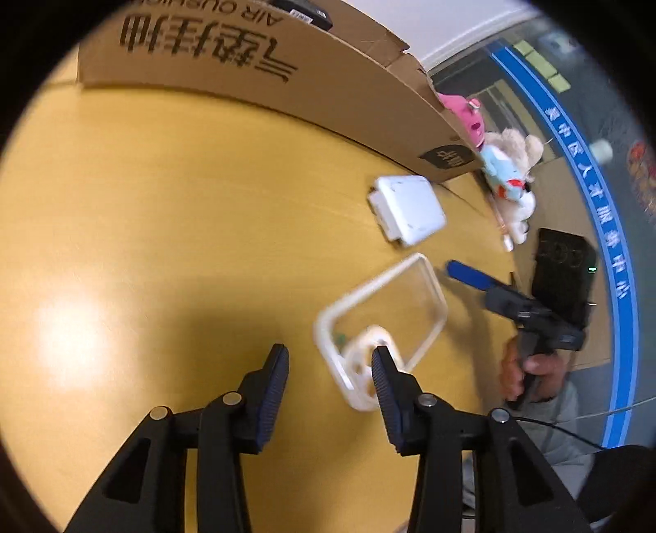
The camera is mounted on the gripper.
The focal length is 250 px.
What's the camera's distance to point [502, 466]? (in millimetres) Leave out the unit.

41

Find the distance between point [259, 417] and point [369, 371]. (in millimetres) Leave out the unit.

109

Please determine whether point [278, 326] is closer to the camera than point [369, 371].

yes

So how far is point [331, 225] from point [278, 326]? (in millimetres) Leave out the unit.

83

